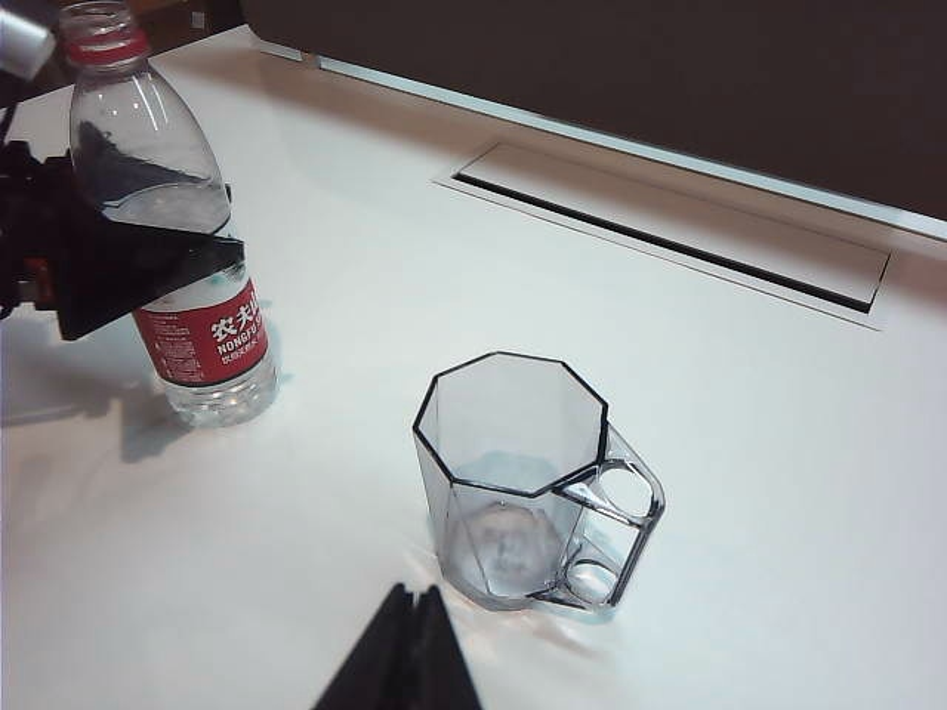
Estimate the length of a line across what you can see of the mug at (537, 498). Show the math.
True size ≈ 11.4 cm
Edges: (533, 602), (544, 358)
Size in the image = √((544 - 533)² + (602 - 358)²) = 244 px
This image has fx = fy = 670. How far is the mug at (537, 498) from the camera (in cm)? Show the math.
Depth = focal length × true size / size in the image = 670 × 11.4 / 244 = 31.3 cm
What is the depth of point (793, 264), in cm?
53.1
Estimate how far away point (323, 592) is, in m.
0.323
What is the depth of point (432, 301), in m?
0.495
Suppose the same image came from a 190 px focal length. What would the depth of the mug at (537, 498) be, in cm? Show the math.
Depth = focal length × true size / size in the image = 190 × 11.4 / 244 = 8.9 cm
